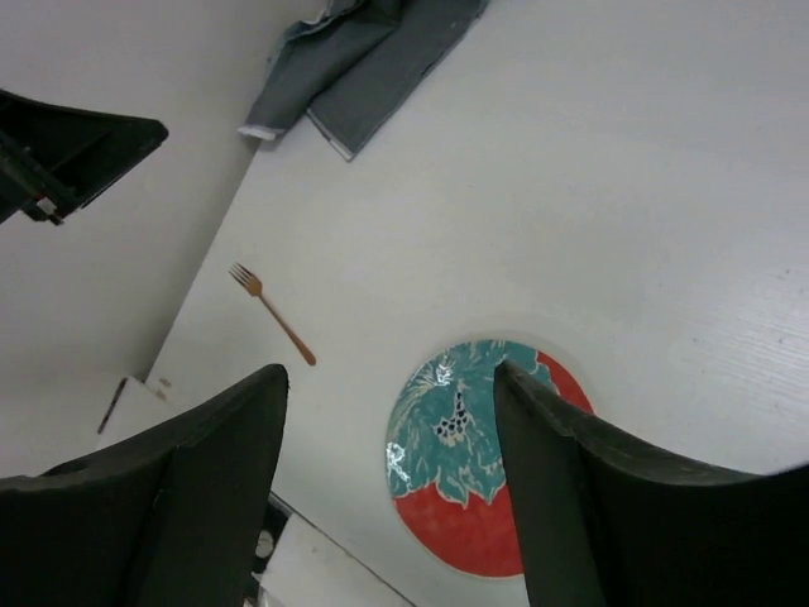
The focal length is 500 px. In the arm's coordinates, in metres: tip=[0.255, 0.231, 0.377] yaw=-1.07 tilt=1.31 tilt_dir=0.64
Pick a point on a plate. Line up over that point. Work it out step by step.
Plate: pixel (448, 487)
Going straight down, the gripper lands at: (595, 467)
Error right in the image ≈ -0.138 m
Error up in the image ≈ -0.011 m
Image right, in the arm's axes = (cos(yaw), sin(yaw)) = (cos(-1.07), sin(-1.07)) = (0.480, -0.877)
Image up, in the arm's axes = (-sin(yaw), cos(yaw)) = (0.877, 0.480)
Move = error right × image right + error up × image up = -0.138 × (0.480, -0.877) + (-0.011) × (0.877, 0.480) = (-0.076, 0.116) m
Target = tip + move = (0.255, 0.231) + (-0.076, 0.116) = (0.179, 0.347) m
Length of the move = √((-0.076)² + 0.116²) = 0.139 m
Lined up already (within 0.02 m)? 0.139 ≥ 0.02, so no
